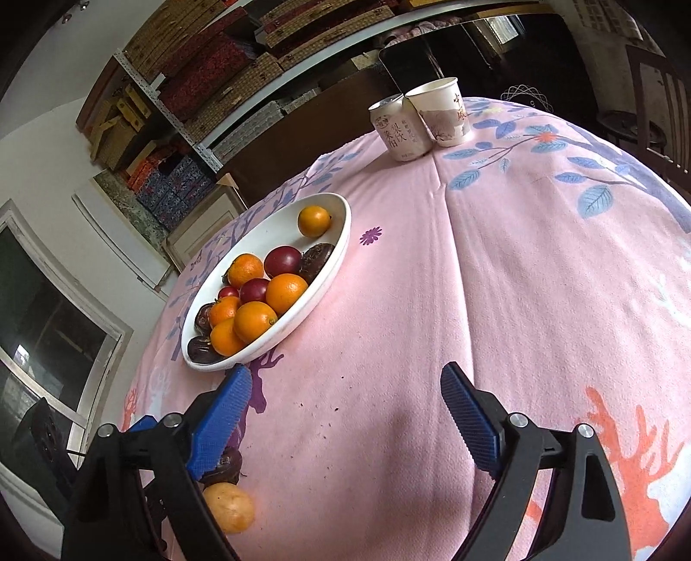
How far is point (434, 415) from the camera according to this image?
124mm

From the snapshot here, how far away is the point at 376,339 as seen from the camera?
180mm

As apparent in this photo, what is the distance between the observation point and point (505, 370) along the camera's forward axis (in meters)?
0.115

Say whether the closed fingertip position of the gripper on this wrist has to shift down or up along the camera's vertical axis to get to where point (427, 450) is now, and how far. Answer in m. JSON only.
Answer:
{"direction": "down", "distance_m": 0.042}

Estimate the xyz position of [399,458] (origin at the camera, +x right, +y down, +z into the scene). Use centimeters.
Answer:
(2.7, 8.6, 11.9)

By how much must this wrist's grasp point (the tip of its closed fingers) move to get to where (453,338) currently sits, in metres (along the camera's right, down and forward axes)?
(0.061, -0.010, 0.016)

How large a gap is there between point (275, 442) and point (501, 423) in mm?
157

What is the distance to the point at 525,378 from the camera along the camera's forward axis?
0.106m

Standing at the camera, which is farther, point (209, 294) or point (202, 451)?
point (209, 294)

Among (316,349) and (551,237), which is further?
(316,349)

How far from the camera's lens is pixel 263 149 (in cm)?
104.1

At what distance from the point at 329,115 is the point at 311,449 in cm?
115.7

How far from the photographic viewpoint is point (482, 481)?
88 millimetres

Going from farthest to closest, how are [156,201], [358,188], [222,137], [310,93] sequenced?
[156,201], [222,137], [310,93], [358,188]

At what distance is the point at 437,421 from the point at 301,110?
1.189 metres

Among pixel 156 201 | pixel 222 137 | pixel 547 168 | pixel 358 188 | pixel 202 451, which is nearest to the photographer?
pixel 202 451

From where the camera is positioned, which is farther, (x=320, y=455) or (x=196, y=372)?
(x=196, y=372)

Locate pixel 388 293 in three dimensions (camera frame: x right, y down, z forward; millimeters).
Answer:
(31, -1, 201)

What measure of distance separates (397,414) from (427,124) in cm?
33.3

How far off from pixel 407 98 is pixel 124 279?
5.090 feet

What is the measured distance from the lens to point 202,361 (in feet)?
0.748

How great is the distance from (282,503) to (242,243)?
0.356 metres

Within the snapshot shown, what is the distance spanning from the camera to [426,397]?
0.436ft

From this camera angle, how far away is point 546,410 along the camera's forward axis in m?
0.090

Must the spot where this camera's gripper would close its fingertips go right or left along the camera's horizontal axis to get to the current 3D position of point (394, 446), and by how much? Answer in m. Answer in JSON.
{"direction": "right", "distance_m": 0.024}

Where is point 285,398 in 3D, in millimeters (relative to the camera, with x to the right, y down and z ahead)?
(-47, 80, 190)

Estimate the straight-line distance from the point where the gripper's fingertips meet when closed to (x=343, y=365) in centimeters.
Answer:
5.3
